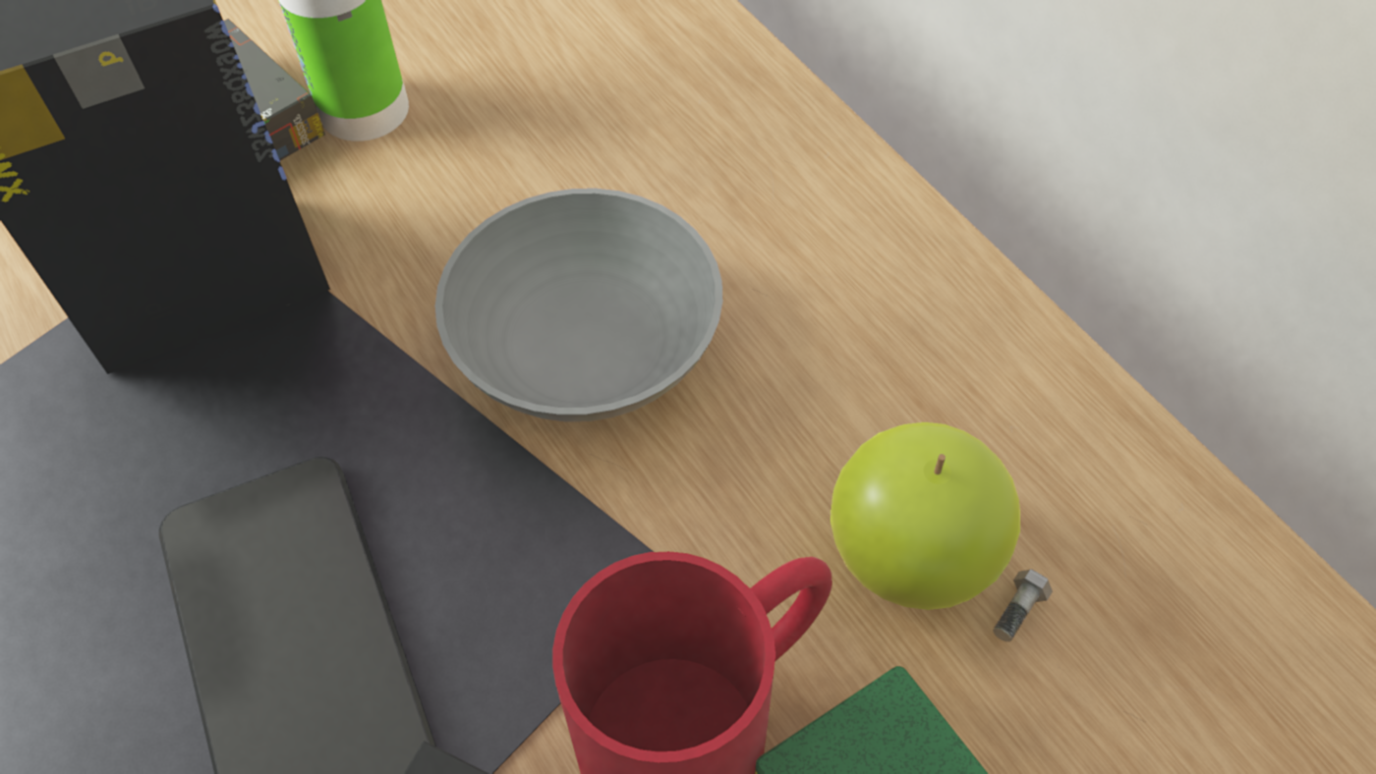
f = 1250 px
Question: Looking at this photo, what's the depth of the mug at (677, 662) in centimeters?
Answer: 46.0 cm from the camera.

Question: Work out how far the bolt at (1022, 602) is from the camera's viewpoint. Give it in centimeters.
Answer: Maybe 46.5 cm.

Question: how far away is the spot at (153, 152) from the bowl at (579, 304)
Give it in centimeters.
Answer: Just about 18.2 cm.

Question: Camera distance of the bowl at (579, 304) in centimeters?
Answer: Depth: 55.4 cm.

